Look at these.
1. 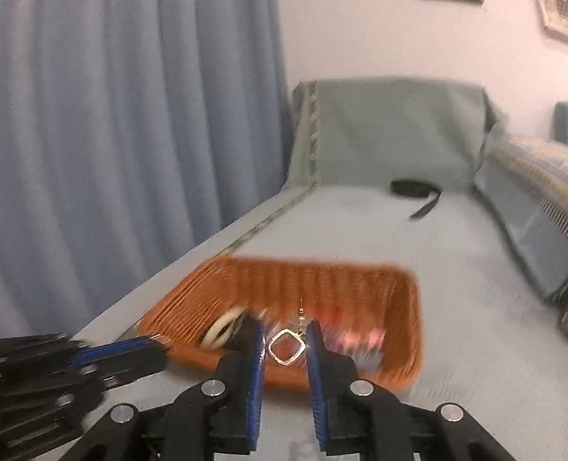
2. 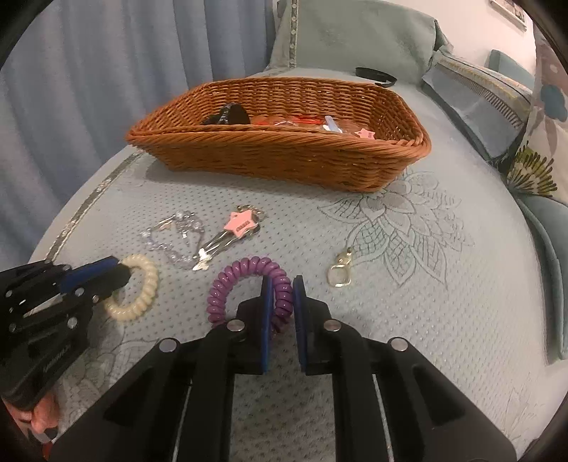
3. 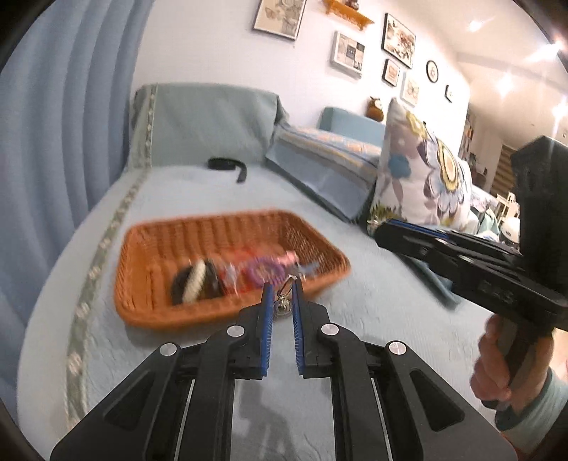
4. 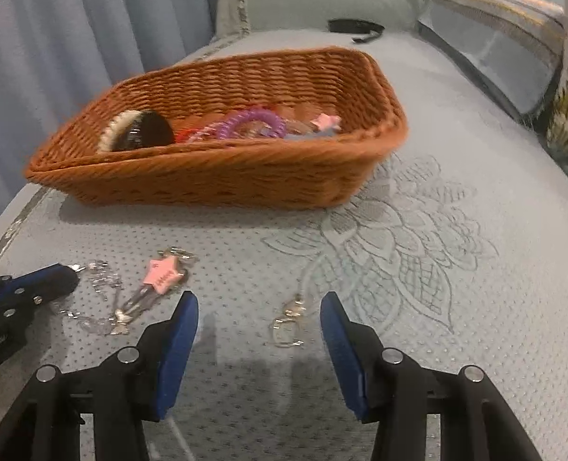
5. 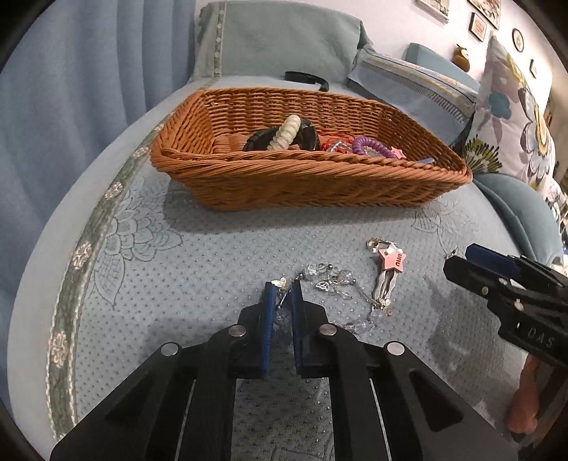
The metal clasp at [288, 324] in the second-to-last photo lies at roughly 0.136 m from the camera.
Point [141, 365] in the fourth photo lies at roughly 0.068 m from the camera.
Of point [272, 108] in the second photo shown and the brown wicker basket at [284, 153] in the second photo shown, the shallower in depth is the brown wicker basket at [284, 153] in the second photo shown.
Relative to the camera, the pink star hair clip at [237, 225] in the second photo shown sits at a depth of 0.151 m.
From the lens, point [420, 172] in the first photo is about 1.005 m away.
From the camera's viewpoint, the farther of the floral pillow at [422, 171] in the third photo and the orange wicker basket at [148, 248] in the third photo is the floral pillow.
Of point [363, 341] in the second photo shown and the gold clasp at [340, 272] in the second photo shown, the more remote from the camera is the gold clasp at [340, 272] in the second photo shown.
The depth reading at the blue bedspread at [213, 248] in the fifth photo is 0.145 m.
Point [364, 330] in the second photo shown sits 0.110 m from the camera.
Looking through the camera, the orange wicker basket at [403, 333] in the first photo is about 0.260 m away.
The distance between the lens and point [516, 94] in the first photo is 0.882 m.
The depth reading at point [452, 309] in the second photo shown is 0.110 m.
